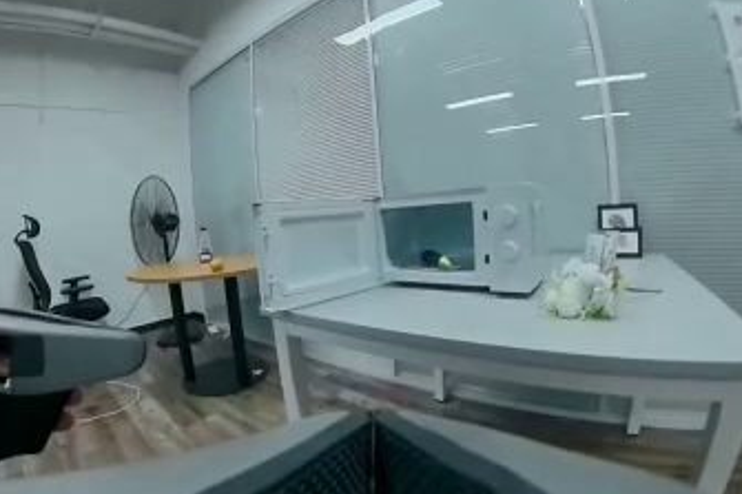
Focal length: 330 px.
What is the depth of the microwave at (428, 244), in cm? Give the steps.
Actual size ~ 59.6 cm
Opposite edges: (260, 257), (536, 237)
Size in pixels = sqrt((536 - 260)**2 + (257 - 237)**2) = 277 px
Depth = focal length * actual size / size in pixels = 330 * 59.6 / 277 = 71.0 cm
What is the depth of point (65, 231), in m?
2.164
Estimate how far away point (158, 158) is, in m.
2.737
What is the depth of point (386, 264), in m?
0.964
